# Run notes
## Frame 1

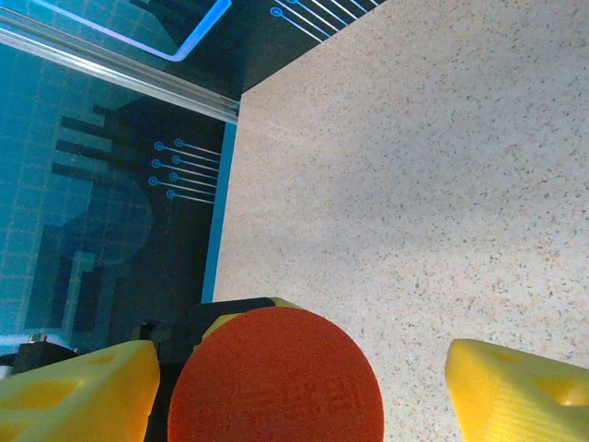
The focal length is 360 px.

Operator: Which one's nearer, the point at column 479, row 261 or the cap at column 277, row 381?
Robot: cap at column 277, row 381
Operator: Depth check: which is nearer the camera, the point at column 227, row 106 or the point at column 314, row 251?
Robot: point at column 314, row 251
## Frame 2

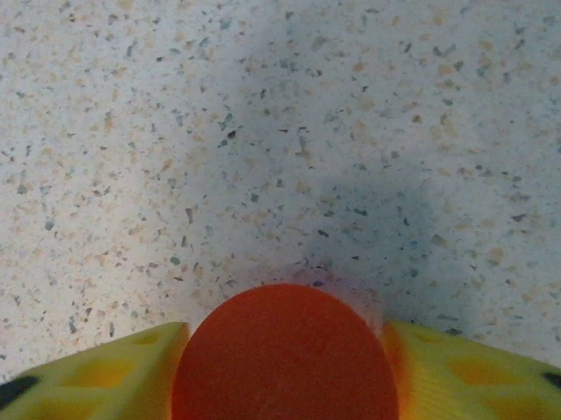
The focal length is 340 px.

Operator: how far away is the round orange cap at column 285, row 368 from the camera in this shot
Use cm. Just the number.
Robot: 7.5
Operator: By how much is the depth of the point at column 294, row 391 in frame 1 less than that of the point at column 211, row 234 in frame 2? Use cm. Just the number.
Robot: 2.1
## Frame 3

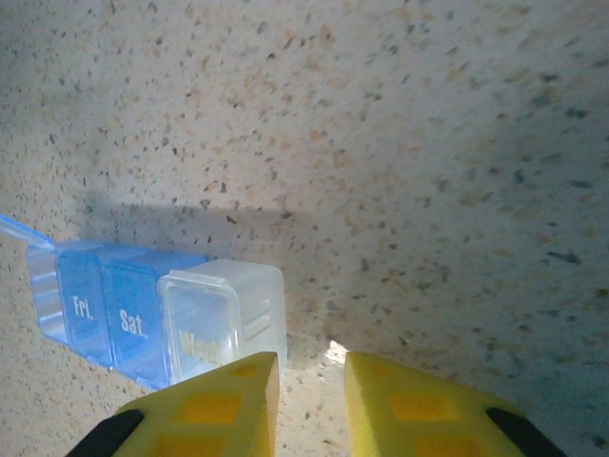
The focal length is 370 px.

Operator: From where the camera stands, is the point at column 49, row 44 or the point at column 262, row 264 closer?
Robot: point at column 262, row 264
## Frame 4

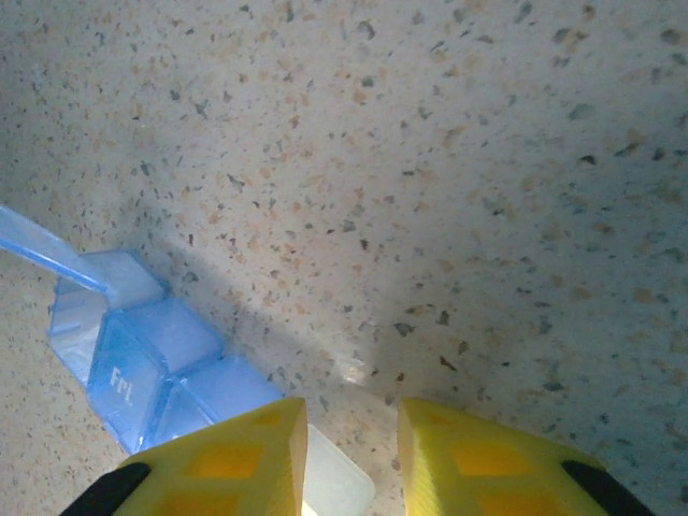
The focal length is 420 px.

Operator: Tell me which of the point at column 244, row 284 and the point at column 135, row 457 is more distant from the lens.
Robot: point at column 244, row 284
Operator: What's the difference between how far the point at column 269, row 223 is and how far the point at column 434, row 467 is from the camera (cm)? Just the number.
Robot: 4.8
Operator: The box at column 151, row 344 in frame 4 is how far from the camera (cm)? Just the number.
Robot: 11.0
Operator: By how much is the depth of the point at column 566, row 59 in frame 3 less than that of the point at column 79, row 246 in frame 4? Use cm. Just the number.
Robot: 9.6
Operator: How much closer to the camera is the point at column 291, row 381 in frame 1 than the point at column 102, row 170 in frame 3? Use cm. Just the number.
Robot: 6.3
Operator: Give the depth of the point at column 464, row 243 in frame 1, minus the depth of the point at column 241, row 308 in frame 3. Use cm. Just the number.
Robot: 22.7
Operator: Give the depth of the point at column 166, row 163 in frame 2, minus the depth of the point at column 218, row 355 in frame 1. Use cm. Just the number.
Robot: 2.1
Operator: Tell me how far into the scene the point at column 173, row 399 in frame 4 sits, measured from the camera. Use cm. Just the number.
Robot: 10.6
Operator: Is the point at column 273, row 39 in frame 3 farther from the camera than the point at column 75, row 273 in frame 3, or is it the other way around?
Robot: point at column 75, row 273 in frame 3
